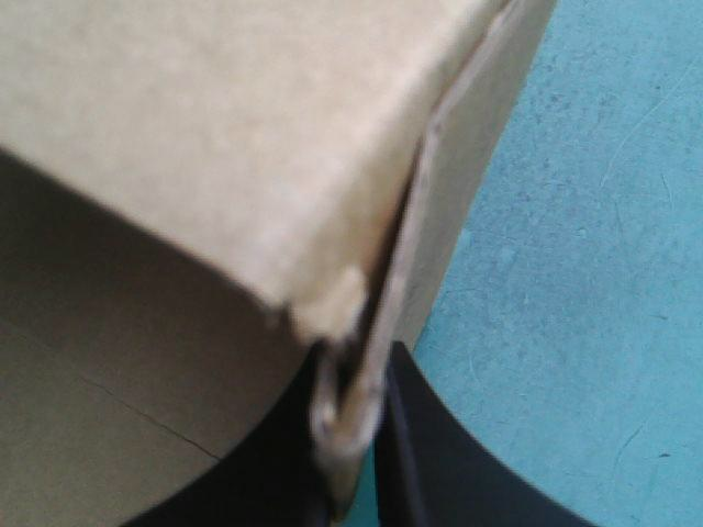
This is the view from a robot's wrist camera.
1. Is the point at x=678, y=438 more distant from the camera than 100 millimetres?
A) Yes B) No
A
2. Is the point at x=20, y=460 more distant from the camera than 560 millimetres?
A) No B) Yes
A
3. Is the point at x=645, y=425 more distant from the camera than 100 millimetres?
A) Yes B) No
A
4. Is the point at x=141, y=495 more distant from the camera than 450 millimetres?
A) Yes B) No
B
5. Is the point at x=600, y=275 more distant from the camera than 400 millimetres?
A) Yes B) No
B
